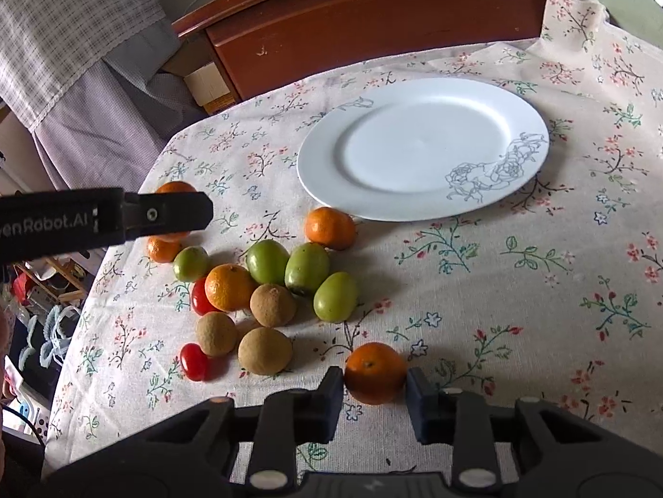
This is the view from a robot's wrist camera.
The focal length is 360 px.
How much is the width of the green fruit located at x=336, y=297?
=> 2.3 centimeters
What's the z-distance of the white plate located at x=423, y=148 from the camera?
=> 26.5 centimeters
Compute the norm of the vector from the orange fruit located at x=376, y=370 to the green fruit located at x=336, y=297.
=> 6.6 centimeters
